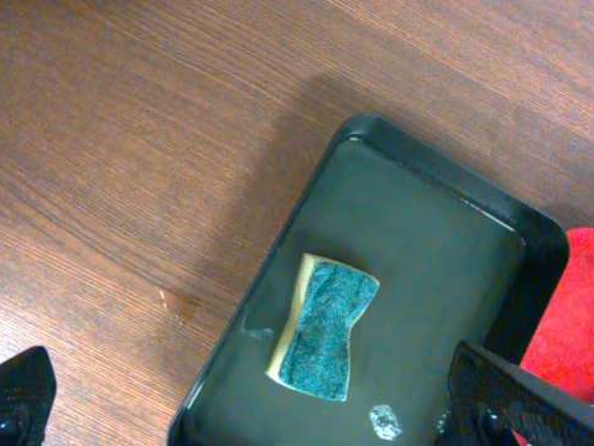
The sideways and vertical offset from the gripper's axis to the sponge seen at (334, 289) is 5cm right and 9cm down.
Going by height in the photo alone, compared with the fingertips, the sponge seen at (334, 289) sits higher.
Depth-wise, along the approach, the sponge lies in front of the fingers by 16cm.
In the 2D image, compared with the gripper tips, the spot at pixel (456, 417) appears lower.
